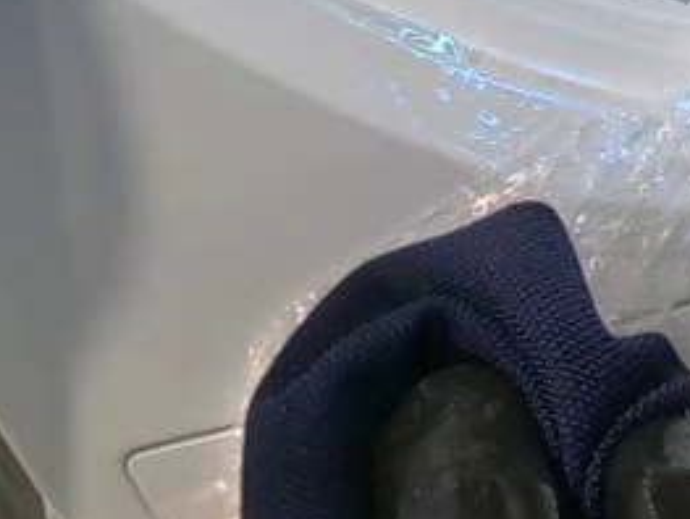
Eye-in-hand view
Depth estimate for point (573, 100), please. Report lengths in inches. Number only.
7.9
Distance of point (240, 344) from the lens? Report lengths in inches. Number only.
8.8
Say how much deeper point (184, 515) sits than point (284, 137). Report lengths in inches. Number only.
1.4
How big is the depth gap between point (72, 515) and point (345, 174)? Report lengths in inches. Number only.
1.8
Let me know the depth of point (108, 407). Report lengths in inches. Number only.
9.3
